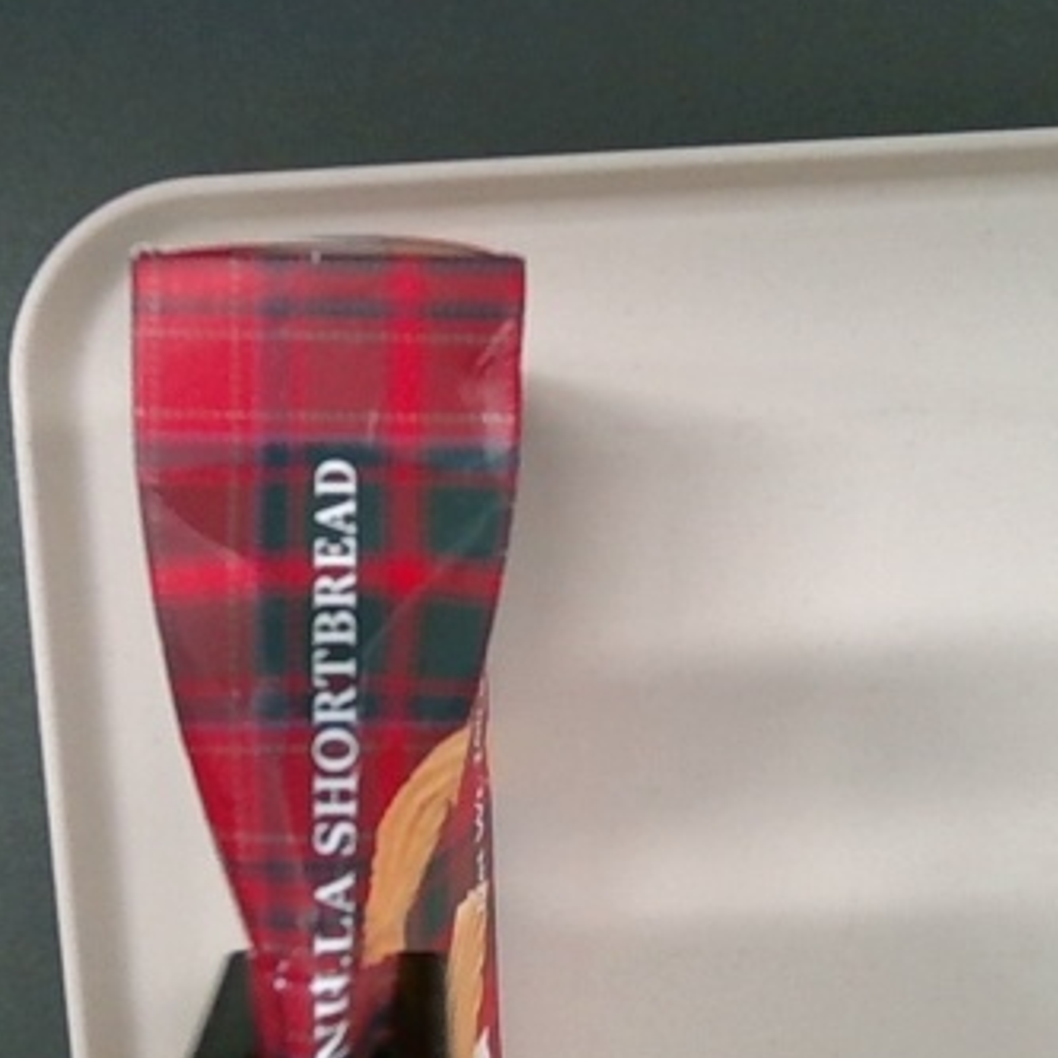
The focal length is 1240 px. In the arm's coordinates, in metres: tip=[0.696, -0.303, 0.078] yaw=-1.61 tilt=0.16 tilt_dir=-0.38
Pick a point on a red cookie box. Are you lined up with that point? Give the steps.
Red cookie box: pixel (325, 757)
Going straight down, the gripper lands at: (324, 1005)
Gap right in the picture ≈ 0.002 m
Gap up in the picture ≈ 0.038 m
Picture right, in the arm's axes = (cos(yaw), sin(yaw)) = (cos(-1.61), sin(-1.61)) = (-0.039, -0.999)
Picture up, in the arm's axes = (-sin(yaw), cos(yaw)) = (0.999, -0.039)
Move = gap right × picture right + gap up × picture up = 0.002 × (-0.039, -0.999) + 0.038 × (0.999, -0.039) = (0.038, -0.003) m
Target = tip + move = (0.696, -0.303) + (0.038, -0.003) = (0.734, -0.306) m
Distance to move = √(0.038² + (-0.003)²) = 0.038 m
Lined up (within 0.02 m)? 0.038 ≥ 0.02, so no
